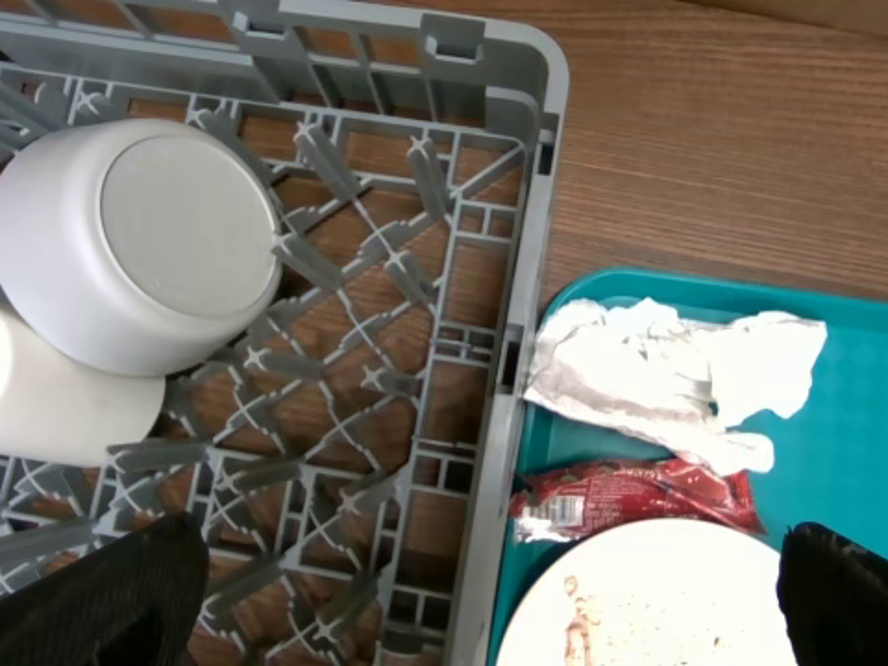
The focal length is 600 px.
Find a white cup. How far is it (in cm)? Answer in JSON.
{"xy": [130, 206], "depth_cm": 23.7}
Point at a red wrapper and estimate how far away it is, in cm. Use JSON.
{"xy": [587, 498], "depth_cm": 31.7}
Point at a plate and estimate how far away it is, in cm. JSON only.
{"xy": [655, 598], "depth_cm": 31.6}
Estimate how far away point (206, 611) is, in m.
0.303
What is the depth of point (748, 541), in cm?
30.9
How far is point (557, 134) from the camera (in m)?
0.263
